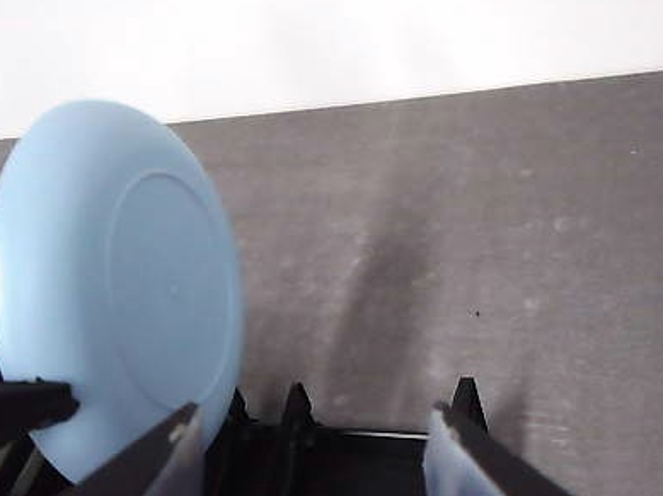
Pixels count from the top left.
How far away does point column 145, row 334 sit from the point where this was shot (cm)? Number only.
Answer:
35.2
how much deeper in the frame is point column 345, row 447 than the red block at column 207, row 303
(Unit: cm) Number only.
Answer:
not in this picture
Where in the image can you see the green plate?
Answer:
green plate not found
